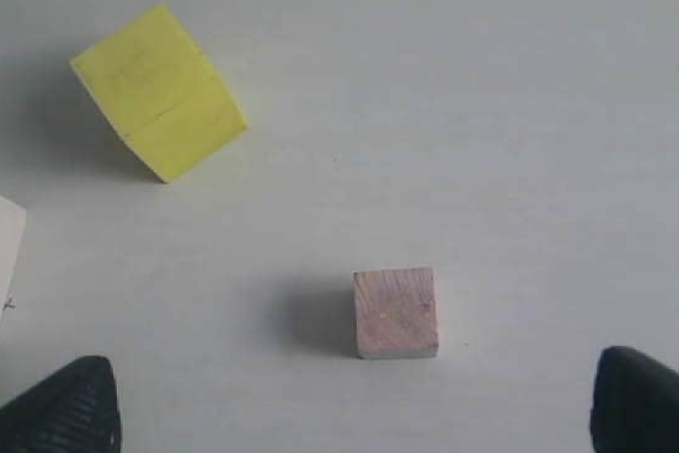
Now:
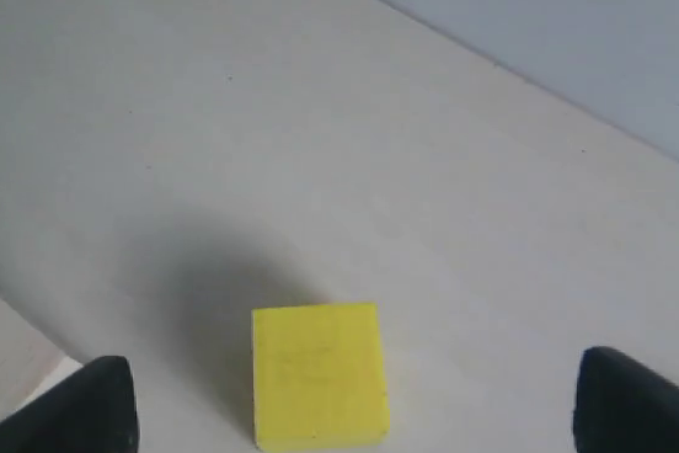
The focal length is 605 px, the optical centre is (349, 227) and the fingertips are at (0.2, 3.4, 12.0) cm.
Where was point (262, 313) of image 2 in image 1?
[79, 58]
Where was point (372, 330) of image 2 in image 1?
[170, 19]
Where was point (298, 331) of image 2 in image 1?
[113, 54]
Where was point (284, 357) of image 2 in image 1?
[111, 77]
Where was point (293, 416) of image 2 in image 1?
[141, 108]
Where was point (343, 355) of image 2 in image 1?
[157, 49]
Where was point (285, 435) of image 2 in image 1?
[142, 122]
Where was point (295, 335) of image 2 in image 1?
[112, 57]
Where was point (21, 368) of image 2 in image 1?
out of view
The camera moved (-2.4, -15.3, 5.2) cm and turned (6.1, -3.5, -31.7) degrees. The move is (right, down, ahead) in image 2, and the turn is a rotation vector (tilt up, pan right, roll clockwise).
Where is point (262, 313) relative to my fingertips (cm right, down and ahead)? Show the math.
Match in image 1: (79, 58)
Lens distortion: small
Corrected for the turn = (79, 58) rotated by (-6.1, 3.5, 31.7) degrees = (233, 25)
Parallax in y = 25 − 313 = -288 px
Pixels from centre = 25 − 227 = -202 px
Depth = (focal length × move down − pixels from centre × move ahead) ÷ parallax = (605 × (-15.3) − (-202) × 5.2) ÷ (-288) = (-9256.5 − (-1050.4)) ÷ (-288) = -8206.1 ÷ (-288) = 28.5 cm
Right of the camera = (x − centre x) × depth ÷ focal length = (262 − 349) × 28.5 ÷ 605 = -4.1 cm
Down from the camera = (y − centre y) × depth ÷ focal length = (313 − 227) × 28.5 ÷ 605 = 4.1 cm
Offset = (right, down, depth) − fingertips = (-4.1, 4.1, 28.5) − (0.2, 3.4, 12.0) = (-4.3, 0.7, 16.5) cm
Would closing now pinch that exact spot? no
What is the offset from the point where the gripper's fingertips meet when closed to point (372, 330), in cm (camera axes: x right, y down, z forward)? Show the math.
Match in image 1: (170, 19)
Lens distortion: small
Corrected for the turn = (170, 19) rotated by (-6.1, 3.5, 31.7) degrees = (325, 38)
Parallax in y = 38 − 330 = -292 px
Pixels from centre = 38 − 227 = -189 px
Depth = (focal length × move down − pixels from centre × move ahead) ÷ parallax = (605 × (-15.3) − (-189) × 5.2) ÷ (-292) = (-9256.5 − (-982.8)) ÷ (-292) = -8273.7 ÷ (-292) = 28.3 cm
Right of the camera = (x − centre x) × depth ÷ focal length = (372 − 349) × 28.3 ÷ 605 = 1.1 cm
Down from the camera = (y − centre y) × depth ÷ focal length = (330 − 227) × 28.3 ÷ 605 = 4.8 cm
Offset = (right, down, depth) − fingertips = (1.1, 4.8, 28.3) − (0.2, 3.4, 12.0) = (0.9, 1.4, 16.3) cm
Would closing now pinch that exact spot? no
